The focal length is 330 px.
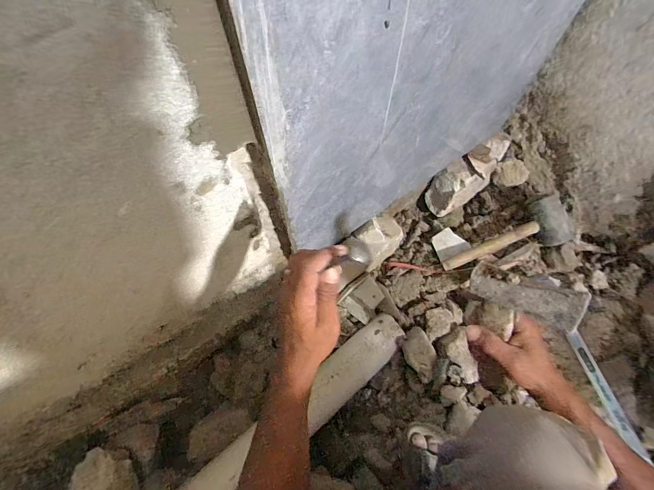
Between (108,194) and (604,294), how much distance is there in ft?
2.83

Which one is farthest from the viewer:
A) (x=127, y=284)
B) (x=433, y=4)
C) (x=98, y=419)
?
(x=98, y=419)

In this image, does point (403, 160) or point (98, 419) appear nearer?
point (403, 160)

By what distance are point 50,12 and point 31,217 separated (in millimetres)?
153

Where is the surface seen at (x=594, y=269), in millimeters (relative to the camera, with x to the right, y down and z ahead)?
(603, 54, 723)

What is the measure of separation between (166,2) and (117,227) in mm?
200

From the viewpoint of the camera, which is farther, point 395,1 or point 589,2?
point 589,2

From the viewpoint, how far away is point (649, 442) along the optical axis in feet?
1.87

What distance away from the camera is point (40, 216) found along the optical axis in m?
0.26

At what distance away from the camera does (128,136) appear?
9.82 inches

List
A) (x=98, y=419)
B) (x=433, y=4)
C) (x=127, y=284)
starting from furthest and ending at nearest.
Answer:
1. (x=98, y=419)
2. (x=127, y=284)
3. (x=433, y=4)

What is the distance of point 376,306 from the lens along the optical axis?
0.71 metres

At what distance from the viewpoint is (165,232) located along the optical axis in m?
0.36

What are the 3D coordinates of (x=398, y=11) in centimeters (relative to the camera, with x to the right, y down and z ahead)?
(6.5, -21.2, 29.2)

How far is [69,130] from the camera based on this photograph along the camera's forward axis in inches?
8.73

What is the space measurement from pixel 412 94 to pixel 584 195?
57.0 cm

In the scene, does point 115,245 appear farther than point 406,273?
No

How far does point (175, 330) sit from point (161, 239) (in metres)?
0.24

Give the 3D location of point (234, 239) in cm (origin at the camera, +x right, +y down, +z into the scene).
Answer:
(-12.9, -0.7, 45.9)

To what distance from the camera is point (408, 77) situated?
0.38 meters

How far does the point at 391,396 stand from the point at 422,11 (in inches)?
26.33

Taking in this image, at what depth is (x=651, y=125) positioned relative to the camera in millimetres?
550

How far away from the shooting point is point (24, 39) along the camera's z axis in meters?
0.17
